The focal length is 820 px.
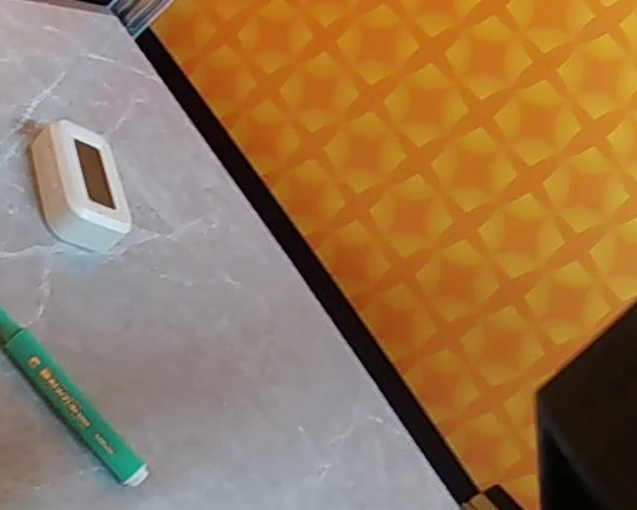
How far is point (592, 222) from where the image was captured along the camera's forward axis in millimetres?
715

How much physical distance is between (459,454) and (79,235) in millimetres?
467

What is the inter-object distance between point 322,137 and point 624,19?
31.3 centimetres

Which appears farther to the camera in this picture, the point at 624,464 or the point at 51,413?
the point at 51,413

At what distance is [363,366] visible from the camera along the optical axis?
0.716m

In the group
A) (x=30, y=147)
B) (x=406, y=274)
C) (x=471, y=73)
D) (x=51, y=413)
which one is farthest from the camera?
(x=406, y=274)

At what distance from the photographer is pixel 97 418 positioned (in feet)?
1.290

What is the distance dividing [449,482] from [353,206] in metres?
0.278

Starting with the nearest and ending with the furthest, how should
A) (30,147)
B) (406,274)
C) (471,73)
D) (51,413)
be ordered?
1. (51,413)
2. (30,147)
3. (471,73)
4. (406,274)

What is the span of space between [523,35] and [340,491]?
1.425 feet

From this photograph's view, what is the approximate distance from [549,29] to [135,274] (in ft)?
1.432

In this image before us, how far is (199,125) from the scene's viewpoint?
775mm

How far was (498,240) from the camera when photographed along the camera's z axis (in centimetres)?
74.8

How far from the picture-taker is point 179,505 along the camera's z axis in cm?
42.3

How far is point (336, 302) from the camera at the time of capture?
0.774 meters

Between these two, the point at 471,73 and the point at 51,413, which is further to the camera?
the point at 471,73

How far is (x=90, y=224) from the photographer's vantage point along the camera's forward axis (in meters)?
0.478

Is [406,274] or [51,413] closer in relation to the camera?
[51,413]

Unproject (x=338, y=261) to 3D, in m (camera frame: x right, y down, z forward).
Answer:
(0.020, 0.006, 0.803)

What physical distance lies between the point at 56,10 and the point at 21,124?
0.192 meters

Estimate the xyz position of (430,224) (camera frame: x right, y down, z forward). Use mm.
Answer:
(106, -29, 768)

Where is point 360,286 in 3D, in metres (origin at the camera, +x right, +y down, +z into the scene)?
(0.041, 0.031, 0.800)

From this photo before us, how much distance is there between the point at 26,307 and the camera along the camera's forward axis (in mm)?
421
